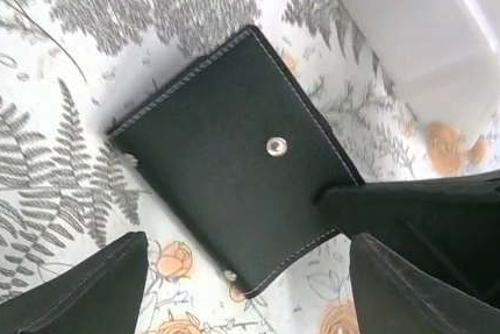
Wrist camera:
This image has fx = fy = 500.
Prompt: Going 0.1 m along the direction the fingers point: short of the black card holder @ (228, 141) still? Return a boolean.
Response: False

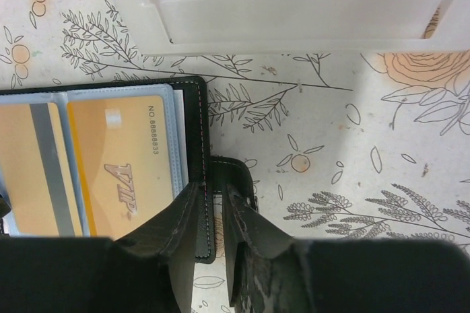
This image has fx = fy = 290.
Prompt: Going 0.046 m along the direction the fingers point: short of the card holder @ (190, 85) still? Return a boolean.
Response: False

